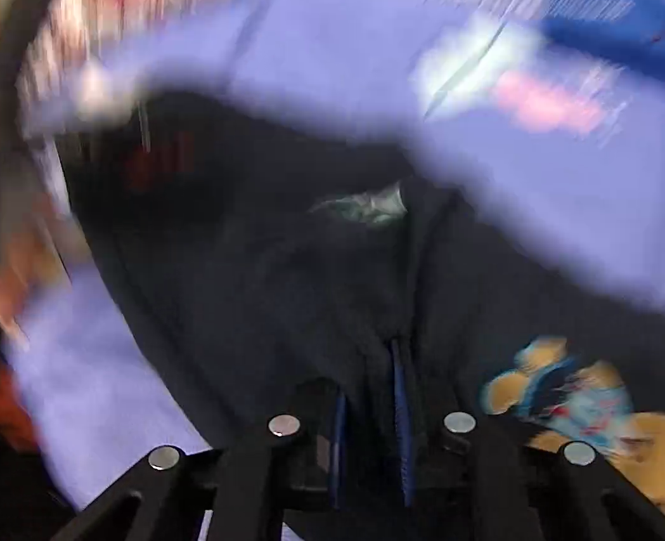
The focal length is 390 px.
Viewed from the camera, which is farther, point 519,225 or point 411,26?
point 411,26

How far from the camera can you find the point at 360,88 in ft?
1.021

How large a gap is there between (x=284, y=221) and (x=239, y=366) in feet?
0.248

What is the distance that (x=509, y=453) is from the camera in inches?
2.50

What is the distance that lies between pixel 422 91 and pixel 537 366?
0.845ft

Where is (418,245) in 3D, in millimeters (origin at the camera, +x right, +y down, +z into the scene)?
(36, -10, 162)

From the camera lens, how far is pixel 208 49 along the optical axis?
41.4 centimetres

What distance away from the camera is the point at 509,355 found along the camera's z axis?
0.421 feet

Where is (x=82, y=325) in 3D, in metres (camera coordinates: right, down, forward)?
(-0.141, 0.032, 0.185)

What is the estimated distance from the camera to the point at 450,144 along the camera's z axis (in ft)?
0.849

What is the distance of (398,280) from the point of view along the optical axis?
0.155 meters

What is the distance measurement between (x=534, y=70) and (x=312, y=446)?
1.239 ft

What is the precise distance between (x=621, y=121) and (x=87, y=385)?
0.423 metres

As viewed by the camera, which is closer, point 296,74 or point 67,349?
point 67,349

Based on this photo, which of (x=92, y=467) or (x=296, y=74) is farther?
(x=296, y=74)

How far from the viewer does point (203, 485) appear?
0.067m

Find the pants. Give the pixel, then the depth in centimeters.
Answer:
[504,294], 14.5 centimeters

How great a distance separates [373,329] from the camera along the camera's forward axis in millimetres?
143
